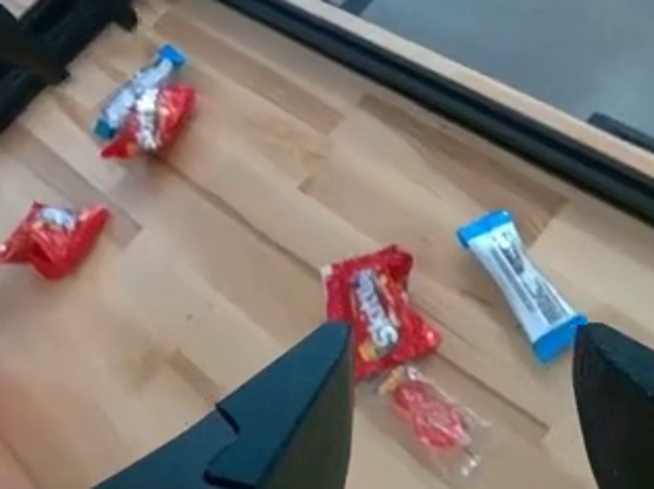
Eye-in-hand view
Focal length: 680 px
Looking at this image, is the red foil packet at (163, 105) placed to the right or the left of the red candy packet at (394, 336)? Left
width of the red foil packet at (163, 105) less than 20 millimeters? Nope
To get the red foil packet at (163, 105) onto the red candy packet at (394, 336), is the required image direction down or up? Down
